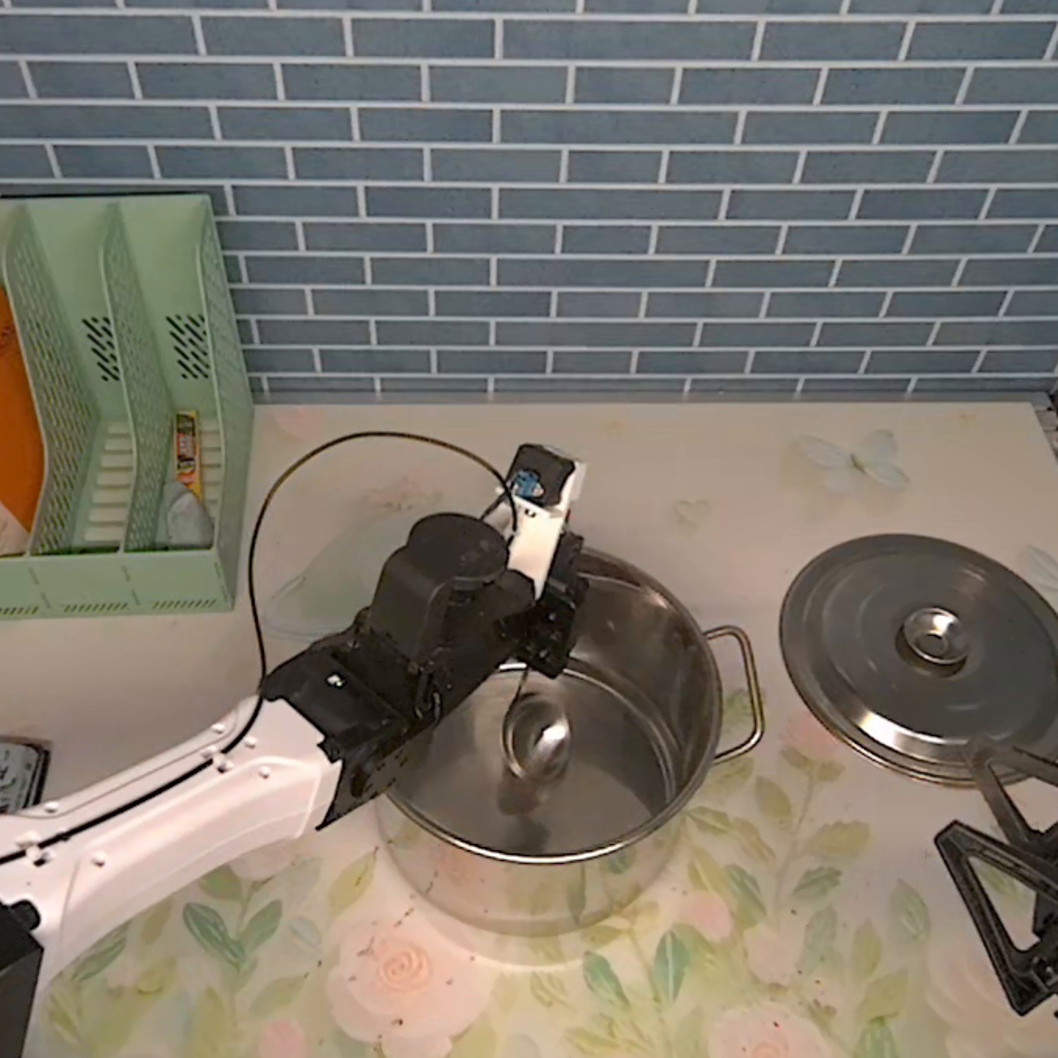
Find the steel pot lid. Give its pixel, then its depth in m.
(932, 660), 1.008 m
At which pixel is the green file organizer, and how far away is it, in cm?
(133, 335), 111.4 cm
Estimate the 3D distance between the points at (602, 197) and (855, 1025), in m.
0.720
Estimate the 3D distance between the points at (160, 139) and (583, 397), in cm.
51.0
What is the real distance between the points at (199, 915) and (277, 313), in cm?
59.4
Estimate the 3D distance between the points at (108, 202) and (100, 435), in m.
0.271
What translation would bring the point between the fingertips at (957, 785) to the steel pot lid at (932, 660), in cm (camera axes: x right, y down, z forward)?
16.4, 0.3, 45.4
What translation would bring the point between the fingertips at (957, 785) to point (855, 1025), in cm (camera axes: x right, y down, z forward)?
4.2, 24.5, 28.2
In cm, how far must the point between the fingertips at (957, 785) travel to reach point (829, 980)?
37.6
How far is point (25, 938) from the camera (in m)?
0.440
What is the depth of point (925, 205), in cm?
108.4
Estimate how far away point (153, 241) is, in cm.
104.4
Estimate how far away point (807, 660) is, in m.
1.033
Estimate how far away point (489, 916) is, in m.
0.871
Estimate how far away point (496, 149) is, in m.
1.029
